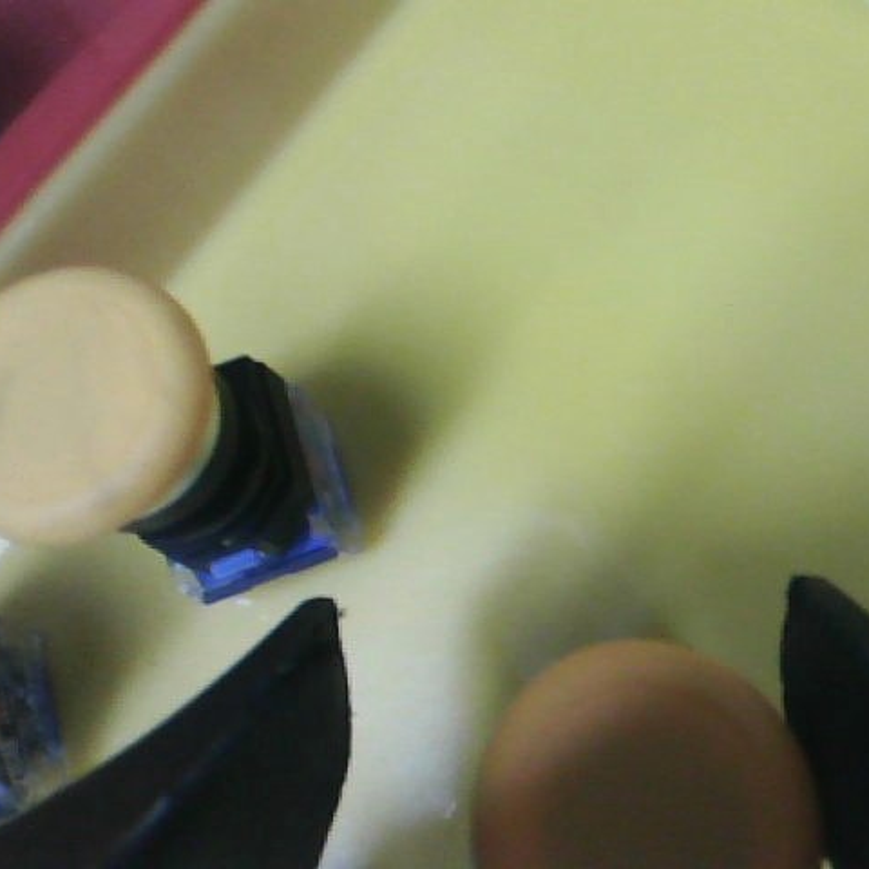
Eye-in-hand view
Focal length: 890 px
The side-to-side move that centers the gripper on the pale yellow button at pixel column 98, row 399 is 6.2 cm left.
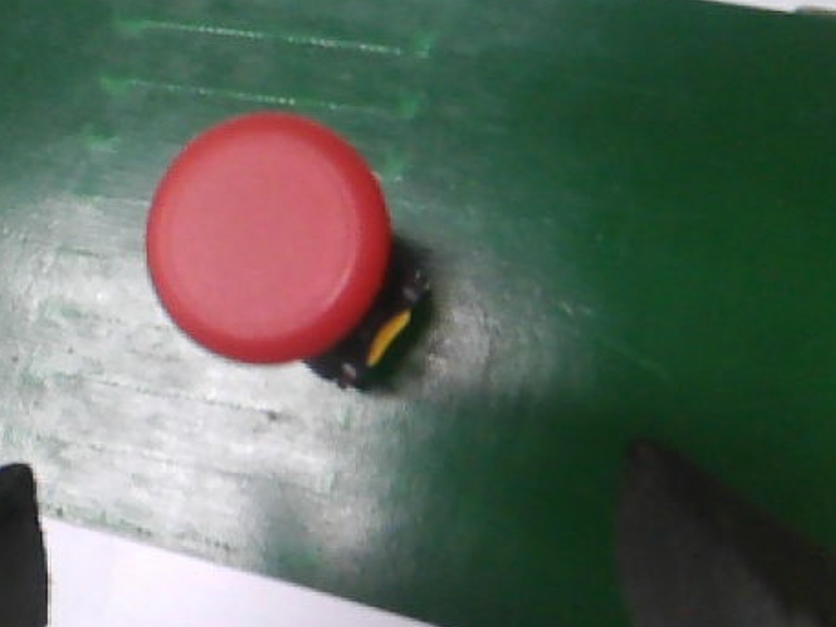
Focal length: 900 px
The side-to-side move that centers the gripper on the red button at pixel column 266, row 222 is 1.2 cm left.
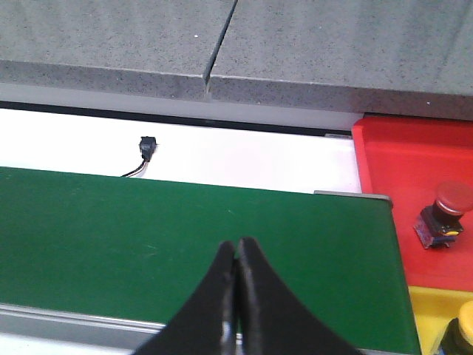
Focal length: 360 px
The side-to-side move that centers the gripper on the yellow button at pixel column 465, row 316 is 19.4 cm right.
